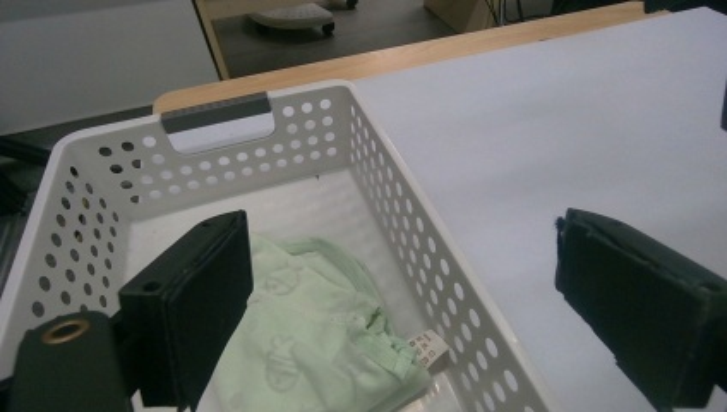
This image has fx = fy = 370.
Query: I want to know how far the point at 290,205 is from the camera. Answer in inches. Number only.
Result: 12.3
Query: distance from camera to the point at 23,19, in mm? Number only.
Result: 1047
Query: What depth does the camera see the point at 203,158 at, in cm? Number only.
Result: 29.0
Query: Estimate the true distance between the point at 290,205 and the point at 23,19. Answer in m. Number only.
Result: 1.274
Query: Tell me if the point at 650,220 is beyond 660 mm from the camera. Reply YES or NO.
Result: NO
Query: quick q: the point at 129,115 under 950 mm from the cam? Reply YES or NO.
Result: NO
